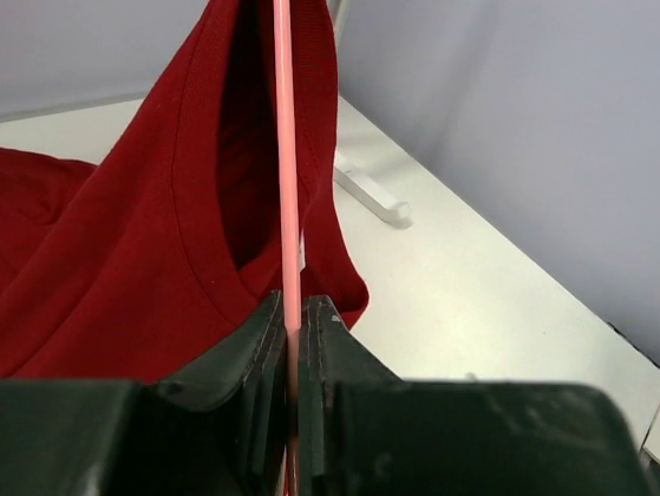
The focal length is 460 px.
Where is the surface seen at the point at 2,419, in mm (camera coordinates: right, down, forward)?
(-23, 12, 31)

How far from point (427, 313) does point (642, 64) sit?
38.2 cm

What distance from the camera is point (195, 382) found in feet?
0.247

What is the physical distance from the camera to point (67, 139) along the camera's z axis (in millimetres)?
518

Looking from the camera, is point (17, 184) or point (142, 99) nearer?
point (17, 184)

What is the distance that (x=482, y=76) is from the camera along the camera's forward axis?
2.201 feet

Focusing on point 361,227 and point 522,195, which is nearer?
point 361,227

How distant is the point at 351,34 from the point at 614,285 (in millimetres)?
571

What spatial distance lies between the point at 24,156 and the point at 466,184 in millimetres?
608

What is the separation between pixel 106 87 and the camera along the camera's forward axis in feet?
1.965

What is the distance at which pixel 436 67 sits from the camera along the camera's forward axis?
2.342 feet

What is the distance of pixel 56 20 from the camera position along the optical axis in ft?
1.645

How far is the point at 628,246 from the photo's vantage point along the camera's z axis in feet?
2.024

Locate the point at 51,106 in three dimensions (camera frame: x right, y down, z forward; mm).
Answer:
(-342, -173, 551)

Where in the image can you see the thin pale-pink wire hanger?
(285, 137)

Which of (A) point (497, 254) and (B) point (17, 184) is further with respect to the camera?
(A) point (497, 254)

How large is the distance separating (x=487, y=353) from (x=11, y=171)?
538 millimetres

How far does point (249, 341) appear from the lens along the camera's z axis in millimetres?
98
